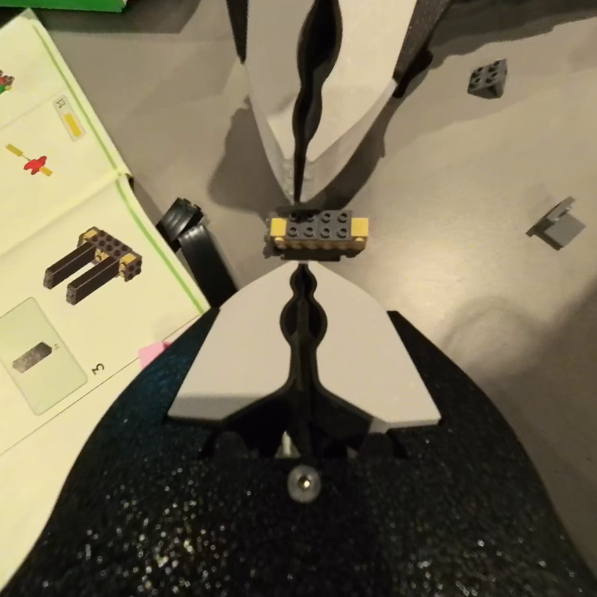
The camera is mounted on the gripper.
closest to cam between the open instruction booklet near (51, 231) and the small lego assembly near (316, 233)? The small lego assembly.
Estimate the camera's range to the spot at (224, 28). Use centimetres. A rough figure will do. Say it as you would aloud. Twenty centimetres.
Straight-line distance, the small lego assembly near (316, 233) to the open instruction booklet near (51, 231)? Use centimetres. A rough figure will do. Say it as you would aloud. Fifteen centimetres.
